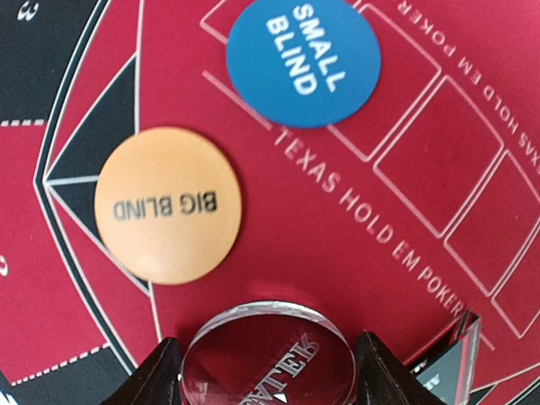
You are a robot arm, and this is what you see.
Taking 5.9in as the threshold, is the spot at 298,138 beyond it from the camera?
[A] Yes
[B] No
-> B
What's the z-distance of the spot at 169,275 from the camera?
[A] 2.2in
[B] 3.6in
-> B
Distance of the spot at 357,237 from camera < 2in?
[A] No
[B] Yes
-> A
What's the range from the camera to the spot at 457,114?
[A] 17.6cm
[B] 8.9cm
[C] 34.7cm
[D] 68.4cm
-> B
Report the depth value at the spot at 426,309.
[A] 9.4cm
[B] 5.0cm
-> A
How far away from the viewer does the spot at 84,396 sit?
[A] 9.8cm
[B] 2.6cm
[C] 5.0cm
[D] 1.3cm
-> A
